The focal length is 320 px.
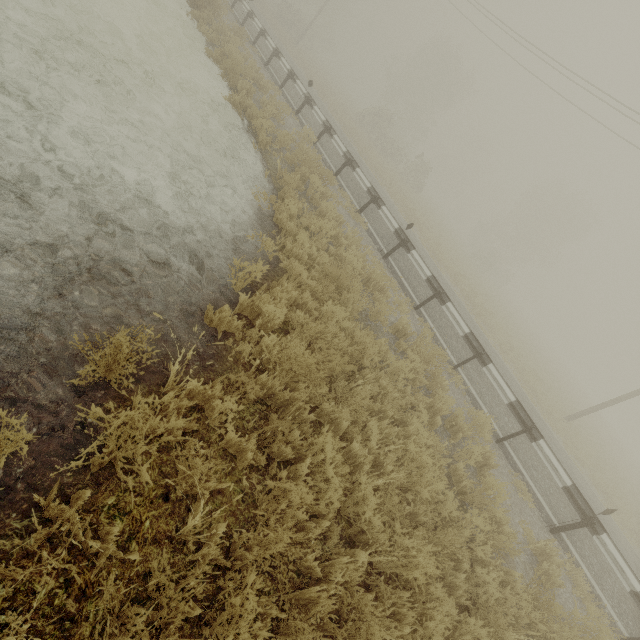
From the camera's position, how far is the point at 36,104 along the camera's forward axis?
4.11 m

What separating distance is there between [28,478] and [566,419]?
69.2ft

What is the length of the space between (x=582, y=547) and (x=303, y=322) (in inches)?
346

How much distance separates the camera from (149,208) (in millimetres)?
4391

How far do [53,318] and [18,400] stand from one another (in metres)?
0.76

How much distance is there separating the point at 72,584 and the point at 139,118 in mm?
6604

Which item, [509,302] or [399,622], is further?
[509,302]

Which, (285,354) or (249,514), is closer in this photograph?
(249,514)

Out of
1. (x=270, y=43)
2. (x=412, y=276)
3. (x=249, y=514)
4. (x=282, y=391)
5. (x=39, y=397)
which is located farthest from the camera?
(x=270, y=43)

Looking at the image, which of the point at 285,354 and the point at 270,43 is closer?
the point at 285,354

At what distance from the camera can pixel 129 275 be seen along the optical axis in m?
3.48

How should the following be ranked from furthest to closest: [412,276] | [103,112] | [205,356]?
[412,276] → [103,112] → [205,356]

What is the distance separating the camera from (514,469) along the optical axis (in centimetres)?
769

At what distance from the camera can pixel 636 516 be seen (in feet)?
52.1

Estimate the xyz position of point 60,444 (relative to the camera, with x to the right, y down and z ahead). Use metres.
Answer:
(-1.81, 0.87, 2.23)

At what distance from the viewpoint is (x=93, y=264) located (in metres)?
3.26

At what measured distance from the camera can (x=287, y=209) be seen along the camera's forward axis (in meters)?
6.98

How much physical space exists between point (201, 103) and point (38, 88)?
4649 mm

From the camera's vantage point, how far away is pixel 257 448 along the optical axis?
330 cm

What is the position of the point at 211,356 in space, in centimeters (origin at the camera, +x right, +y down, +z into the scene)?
(-121, 41, 357)

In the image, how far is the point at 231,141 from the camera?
7918 mm

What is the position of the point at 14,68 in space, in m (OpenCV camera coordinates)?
(-4.03, -3.32, 4.22)

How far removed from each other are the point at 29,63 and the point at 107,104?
962mm
